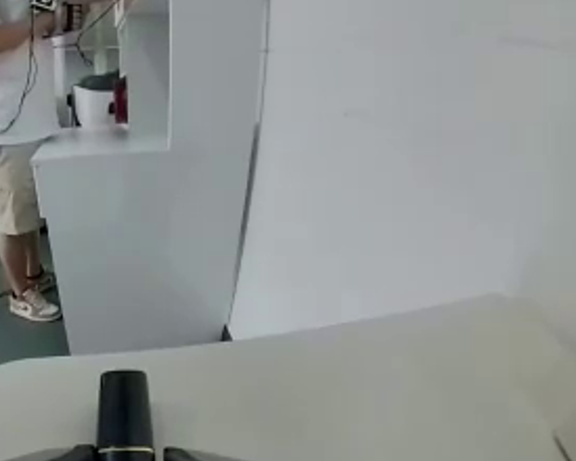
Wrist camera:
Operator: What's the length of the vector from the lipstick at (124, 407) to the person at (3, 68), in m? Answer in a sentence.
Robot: A straight line from the lipstick at (124, 407) to the person at (3, 68) would be 1.096 m long.
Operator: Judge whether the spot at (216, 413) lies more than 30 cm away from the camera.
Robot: No.
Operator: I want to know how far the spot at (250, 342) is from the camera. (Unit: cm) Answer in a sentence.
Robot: From the viewpoint of this photo, the spot at (250, 342) is 17.2 cm away.
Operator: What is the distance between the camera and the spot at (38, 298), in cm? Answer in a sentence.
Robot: The range from the camera to the spot at (38, 298) is 102.9 cm.
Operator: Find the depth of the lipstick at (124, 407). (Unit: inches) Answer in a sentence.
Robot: The camera is separated from the lipstick at (124, 407) by 3.7 in.
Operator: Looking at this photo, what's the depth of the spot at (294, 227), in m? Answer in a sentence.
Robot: Measured from the camera, the spot at (294, 227) is 0.781 m away.
